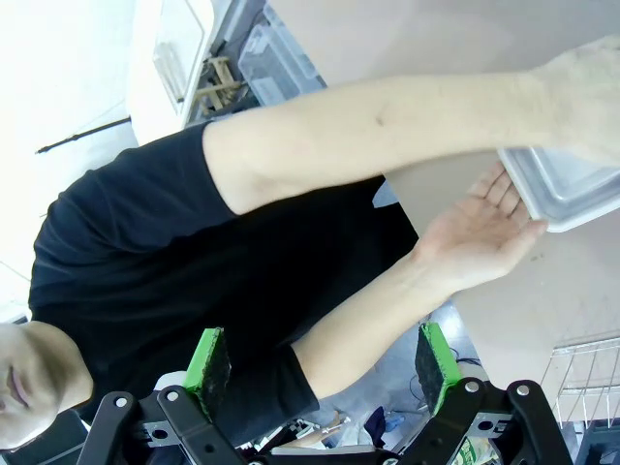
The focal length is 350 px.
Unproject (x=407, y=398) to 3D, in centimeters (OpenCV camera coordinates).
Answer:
(69.4, 117.9, 226.3)

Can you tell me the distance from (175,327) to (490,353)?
0.495m

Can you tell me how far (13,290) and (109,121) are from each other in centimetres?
310.7

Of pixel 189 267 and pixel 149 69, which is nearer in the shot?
pixel 189 267

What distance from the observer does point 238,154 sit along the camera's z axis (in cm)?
30.0

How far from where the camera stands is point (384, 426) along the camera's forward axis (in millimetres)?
2329

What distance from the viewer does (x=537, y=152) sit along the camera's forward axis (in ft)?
1.128

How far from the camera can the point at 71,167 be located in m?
2.299

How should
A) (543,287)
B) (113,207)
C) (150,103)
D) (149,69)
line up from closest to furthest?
(113,207) → (543,287) → (149,69) → (150,103)

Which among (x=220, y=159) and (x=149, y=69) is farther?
(x=149, y=69)

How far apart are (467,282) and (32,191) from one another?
3.100m

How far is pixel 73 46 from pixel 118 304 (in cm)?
181.8

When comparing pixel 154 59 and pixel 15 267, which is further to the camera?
pixel 15 267

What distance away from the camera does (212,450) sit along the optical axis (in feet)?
0.233

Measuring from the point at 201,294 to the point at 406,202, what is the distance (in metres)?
0.335

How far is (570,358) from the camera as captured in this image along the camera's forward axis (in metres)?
0.394

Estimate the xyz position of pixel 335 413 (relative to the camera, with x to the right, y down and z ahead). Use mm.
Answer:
(261, 1852, 3306)

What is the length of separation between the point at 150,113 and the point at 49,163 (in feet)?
5.017

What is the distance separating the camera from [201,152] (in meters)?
0.311

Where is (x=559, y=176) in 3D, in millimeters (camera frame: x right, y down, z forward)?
(290, -67, 332)

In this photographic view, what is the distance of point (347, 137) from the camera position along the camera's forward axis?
0.267 metres

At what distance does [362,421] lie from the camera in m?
2.433

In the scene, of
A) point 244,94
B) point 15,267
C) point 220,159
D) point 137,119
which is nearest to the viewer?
point 220,159
